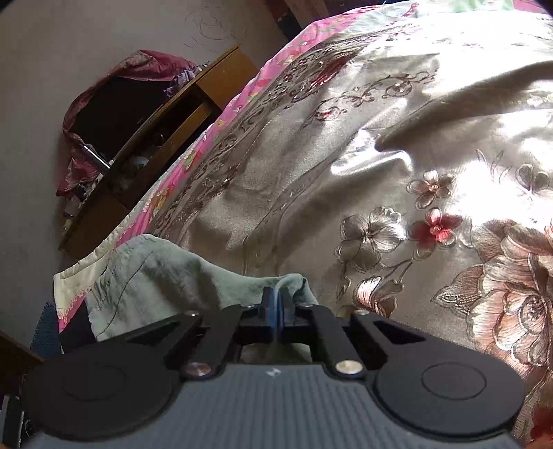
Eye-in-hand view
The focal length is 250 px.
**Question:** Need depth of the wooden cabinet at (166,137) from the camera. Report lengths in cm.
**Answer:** In camera coordinates, the wooden cabinet at (166,137) has a depth of 113.2 cm.

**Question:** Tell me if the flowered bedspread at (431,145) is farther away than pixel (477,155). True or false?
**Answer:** true

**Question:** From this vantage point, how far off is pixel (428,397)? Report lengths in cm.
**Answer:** Pixel (428,397) has a depth from the camera of 3.8 cm.

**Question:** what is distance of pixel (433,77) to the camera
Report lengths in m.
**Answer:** The z-distance from the camera to pixel (433,77) is 0.219 m.

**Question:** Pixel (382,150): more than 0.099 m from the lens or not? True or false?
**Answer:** true

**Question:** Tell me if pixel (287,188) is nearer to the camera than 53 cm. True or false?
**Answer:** true

